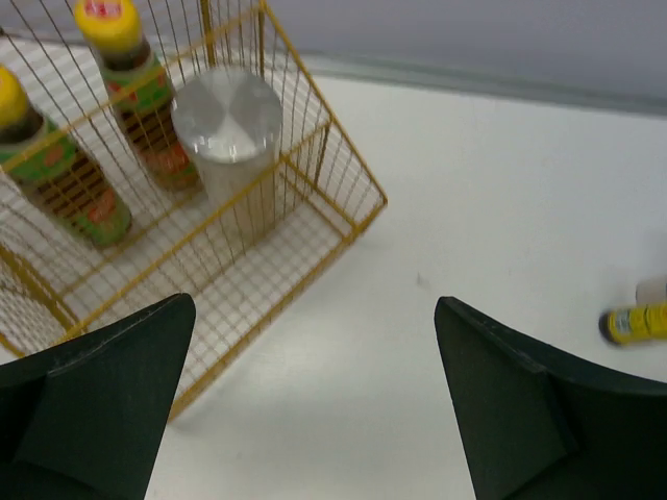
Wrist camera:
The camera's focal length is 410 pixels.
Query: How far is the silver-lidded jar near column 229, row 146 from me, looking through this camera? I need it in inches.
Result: 9.7 inches
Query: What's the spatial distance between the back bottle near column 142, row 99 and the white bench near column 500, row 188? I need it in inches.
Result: 15.7 inches
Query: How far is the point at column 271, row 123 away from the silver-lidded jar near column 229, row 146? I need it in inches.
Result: 1.2 inches
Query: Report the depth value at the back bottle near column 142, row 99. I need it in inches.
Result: 10.9 inches
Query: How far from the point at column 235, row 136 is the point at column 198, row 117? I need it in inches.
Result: 1.0 inches
